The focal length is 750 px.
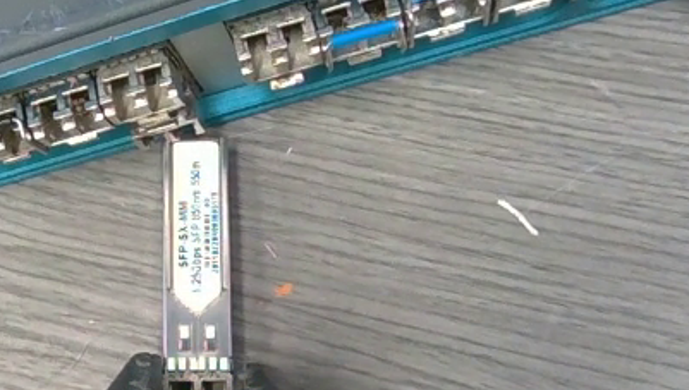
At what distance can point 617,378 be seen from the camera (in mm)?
144

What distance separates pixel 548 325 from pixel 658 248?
0.080 ft

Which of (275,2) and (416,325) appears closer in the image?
(275,2)

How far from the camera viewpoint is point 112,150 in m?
0.158

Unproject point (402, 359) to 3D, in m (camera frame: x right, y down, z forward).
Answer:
(0.011, 0.032, 0.147)

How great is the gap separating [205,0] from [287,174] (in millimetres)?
47

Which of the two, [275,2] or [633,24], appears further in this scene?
[633,24]

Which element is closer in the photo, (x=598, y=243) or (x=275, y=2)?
(x=275, y=2)

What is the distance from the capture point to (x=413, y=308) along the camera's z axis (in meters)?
0.149

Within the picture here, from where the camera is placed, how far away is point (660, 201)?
0.152m

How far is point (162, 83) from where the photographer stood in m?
0.130

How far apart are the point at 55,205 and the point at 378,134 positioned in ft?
0.236

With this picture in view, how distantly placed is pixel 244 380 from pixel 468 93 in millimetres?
74

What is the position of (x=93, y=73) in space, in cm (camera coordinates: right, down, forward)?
(-4.5, -2.2, 13.1)

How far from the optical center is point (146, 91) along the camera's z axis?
0.429ft

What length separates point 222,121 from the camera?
159 millimetres

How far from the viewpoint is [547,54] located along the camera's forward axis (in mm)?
160

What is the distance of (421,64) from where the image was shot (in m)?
0.159

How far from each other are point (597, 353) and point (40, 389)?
0.113m

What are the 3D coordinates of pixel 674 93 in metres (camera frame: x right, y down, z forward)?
(0.061, -0.018, 0.157)
